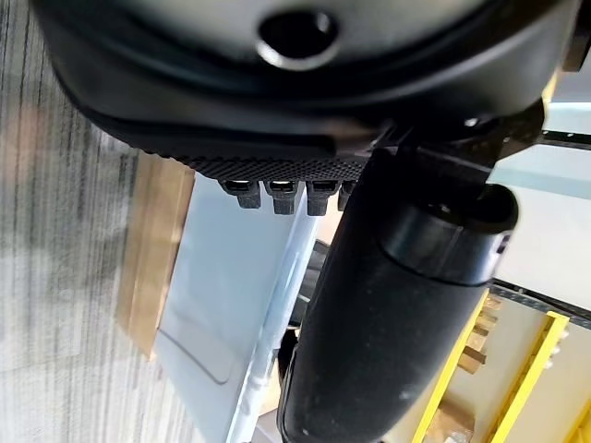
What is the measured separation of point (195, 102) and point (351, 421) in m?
0.09

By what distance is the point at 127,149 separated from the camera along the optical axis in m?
0.55

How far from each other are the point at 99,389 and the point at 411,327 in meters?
0.86

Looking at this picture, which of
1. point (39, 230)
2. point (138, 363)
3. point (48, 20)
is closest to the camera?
point (48, 20)

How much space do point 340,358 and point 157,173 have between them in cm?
58.2

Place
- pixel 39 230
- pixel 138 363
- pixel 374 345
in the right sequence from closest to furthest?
pixel 374 345
pixel 39 230
pixel 138 363

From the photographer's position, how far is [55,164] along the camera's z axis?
48.0cm

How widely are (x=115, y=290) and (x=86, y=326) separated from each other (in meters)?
0.09

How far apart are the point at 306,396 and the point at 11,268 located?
0.64 meters

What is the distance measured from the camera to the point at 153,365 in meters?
0.75

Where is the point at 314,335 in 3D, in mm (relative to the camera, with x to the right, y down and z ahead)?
(1, 29, 79)

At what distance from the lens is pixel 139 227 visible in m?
0.56

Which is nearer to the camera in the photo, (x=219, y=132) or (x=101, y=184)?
(x=219, y=132)

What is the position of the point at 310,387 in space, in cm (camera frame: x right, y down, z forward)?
(0.0, 4.6, 8.4)

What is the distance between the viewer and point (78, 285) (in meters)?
0.56

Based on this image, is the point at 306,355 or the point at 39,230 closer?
the point at 306,355

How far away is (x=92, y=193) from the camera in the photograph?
0.53m

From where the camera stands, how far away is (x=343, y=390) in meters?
0.08

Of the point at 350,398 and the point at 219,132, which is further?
the point at 350,398

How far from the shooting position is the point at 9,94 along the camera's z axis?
412 mm

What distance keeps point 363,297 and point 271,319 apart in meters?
0.30

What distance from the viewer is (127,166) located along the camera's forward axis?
0.56 metres

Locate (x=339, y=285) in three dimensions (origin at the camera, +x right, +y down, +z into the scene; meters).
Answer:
(0.007, 0.013, 0.070)
